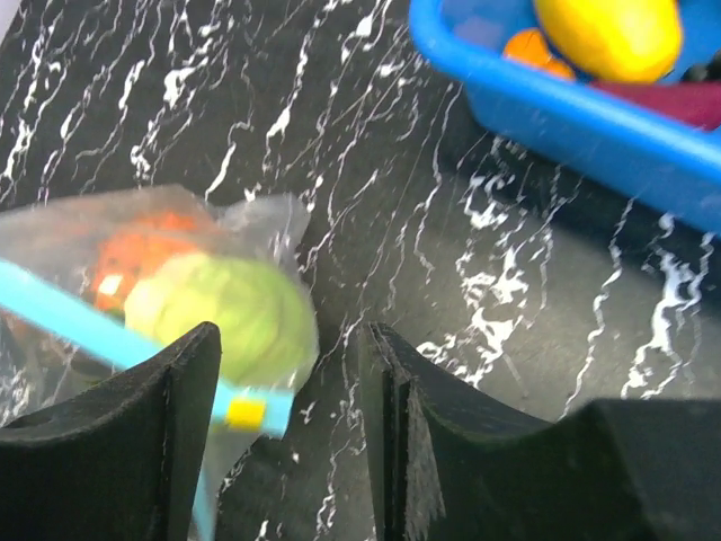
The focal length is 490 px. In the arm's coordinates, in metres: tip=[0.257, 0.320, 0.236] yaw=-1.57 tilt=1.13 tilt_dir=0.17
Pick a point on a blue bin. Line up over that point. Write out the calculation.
Blue bin: at (710, 177)
Spot straight below the gripper: (405, 362)
Offset right in the picture ≈ 0.158 m
Offset up in the picture ≈ 0.071 m
Picture right, in the arm's axes = (cos(yaw), sin(yaw)) = (cos(-1.57), sin(-1.57)) = (0.001, -1.000)
Picture up, in the arm's axes = (-sin(yaw), cos(yaw)) = (1.000, 0.001)
Move = offset right × picture right + offset up × picture up = 0.158 × (0.001, -1.000) + 0.071 × (1.000, 0.001) = (0.071, -0.158) m
New position = tip + move = (0.257, 0.320) + (0.071, -0.158) = (0.328, 0.162) m
Length of the move = √(0.071² + (-0.158)²) = 0.173 m
Already lined up (within 0.02 m)? 0.173 ≥ 0.02, so no
